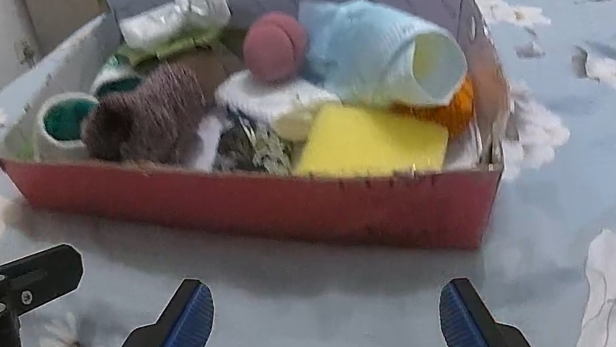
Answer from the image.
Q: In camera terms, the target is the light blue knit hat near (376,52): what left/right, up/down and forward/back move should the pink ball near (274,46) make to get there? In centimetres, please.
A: right 6 / down 1 / back 3
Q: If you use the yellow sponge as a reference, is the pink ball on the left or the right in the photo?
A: left
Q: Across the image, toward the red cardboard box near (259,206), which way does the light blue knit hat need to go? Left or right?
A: left
